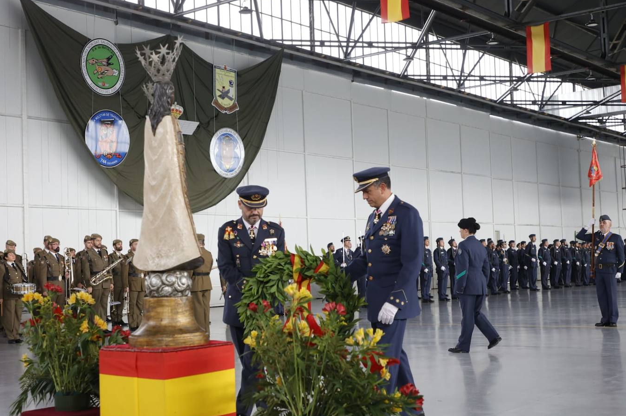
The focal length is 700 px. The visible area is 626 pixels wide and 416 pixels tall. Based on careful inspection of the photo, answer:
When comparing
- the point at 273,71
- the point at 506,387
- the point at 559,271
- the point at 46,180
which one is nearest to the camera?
the point at 506,387

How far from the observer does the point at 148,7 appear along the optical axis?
16655mm

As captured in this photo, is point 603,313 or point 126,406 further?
point 603,313

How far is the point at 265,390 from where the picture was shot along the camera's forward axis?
321 centimetres

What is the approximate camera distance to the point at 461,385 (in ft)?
20.5

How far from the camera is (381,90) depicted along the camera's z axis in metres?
23.5

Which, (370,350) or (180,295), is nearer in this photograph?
(370,350)

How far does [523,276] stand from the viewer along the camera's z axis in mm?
25698

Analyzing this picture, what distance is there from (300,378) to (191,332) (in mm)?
820

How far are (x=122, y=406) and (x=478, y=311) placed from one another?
598cm

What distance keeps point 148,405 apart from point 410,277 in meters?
1.83

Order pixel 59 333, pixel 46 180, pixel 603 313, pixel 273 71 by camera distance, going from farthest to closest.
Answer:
pixel 273 71 > pixel 46 180 > pixel 603 313 > pixel 59 333

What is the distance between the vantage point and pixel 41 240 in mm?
14896

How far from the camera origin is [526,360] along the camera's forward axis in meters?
7.62

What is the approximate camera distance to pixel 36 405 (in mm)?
4699

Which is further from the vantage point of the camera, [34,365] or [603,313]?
[603,313]

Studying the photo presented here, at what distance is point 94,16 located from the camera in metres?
16.1

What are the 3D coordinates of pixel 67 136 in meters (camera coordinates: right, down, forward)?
(-5.45, -1.59, 15.61)

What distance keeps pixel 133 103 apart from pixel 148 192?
13113 millimetres

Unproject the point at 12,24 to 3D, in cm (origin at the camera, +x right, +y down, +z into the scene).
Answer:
(-635, -389, 1484)

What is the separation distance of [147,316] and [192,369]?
1.44 ft

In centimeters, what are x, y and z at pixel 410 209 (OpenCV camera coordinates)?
(64, 1, 461)

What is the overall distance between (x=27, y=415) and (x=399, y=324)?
2.36 m
